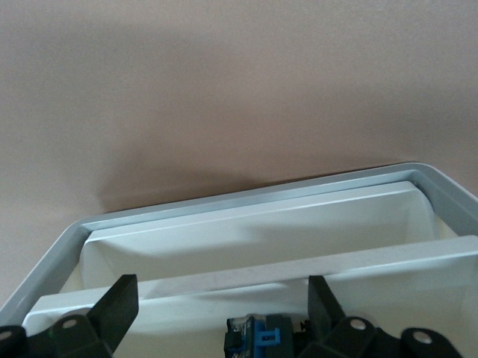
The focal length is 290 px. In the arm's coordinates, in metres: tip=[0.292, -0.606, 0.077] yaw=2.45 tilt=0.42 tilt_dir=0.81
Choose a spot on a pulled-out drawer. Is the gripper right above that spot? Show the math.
Pulled-out drawer: pixel (253, 246)
Spot straight below the gripper: (223, 291)
Offset right in the image ≈ 0.019 m
Offset up in the image ≈ -0.020 m, ignoring height (the point only appears above the landing spot because of the viewpoint)
Image right, in the arm's axes = (cos(yaw), sin(yaw)) = (cos(2.45), sin(2.45)) = (-0.770, 0.638)
Image up, in the arm's axes = (-sin(yaw), cos(yaw)) = (-0.638, -0.770)
Move = offset right × image right + offset up × image up = 0.019 × (-0.770, 0.638) + (-0.020) × (-0.638, -0.770) = (-0.002, 0.028) m
New position = tip + move = (0.292, -0.606) + (-0.002, 0.028) = (0.290, -0.578) m
Length of the move = √((-0.002)² + 0.028²) = 0.028 m
Lined up (within 0.02 m)? 0.028 ≥ 0.02, so no
